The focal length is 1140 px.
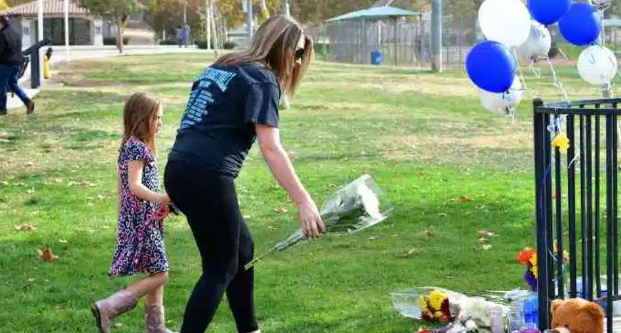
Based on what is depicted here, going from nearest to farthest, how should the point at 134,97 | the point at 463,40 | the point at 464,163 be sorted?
1. the point at 134,97
2. the point at 464,163
3. the point at 463,40

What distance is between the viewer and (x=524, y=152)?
14.2 meters

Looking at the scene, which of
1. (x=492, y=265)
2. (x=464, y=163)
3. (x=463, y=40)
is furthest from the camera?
(x=463, y=40)

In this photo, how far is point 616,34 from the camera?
45344mm

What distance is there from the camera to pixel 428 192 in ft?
34.5

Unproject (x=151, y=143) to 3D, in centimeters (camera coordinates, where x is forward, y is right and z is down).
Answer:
(554, -77, -11)

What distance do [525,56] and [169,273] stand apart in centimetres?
259

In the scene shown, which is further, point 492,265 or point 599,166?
point 492,265

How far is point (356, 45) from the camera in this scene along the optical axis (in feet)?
173

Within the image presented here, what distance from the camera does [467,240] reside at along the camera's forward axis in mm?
8117

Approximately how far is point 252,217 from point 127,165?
387 centimetres

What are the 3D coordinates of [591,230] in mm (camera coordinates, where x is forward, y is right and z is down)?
(5098, 1257, 286)

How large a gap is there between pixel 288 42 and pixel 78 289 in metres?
2.59

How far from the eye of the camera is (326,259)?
748cm

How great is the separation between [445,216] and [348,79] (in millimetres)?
23669

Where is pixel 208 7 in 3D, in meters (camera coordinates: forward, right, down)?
(42.88, -3.86, -5.98)

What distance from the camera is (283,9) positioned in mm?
23531

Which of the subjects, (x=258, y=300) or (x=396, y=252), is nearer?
(x=258, y=300)

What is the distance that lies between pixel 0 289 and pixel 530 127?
1227 centimetres

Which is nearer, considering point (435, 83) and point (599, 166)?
point (599, 166)

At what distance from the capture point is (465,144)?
15219mm

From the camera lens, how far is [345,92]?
26.3m

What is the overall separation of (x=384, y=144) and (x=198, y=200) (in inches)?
414
